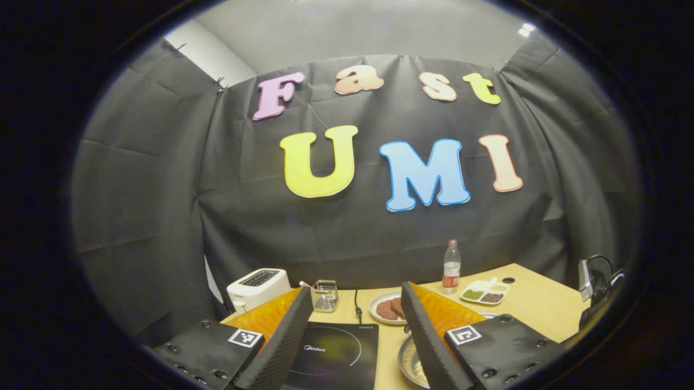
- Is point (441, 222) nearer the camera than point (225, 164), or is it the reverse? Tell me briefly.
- Point (441, 222) is nearer.
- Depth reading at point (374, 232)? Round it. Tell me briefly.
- Looks like 75 centimeters.
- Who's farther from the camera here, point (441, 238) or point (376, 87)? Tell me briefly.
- It would be point (376, 87).
